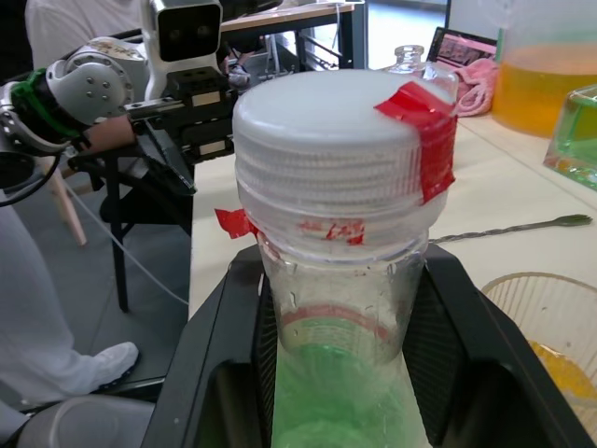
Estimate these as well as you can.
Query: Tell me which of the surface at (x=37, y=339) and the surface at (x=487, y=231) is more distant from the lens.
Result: the surface at (x=37, y=339)
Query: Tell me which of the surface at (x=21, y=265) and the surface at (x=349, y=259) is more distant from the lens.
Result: the surface at (x=21, y=265)
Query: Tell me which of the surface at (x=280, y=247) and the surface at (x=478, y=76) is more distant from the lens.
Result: the surface at (x=478, y=76)
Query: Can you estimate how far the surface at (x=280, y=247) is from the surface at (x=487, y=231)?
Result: 331 mm
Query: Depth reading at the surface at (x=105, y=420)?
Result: 358 mm
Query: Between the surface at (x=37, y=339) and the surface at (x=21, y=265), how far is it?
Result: 208 mm
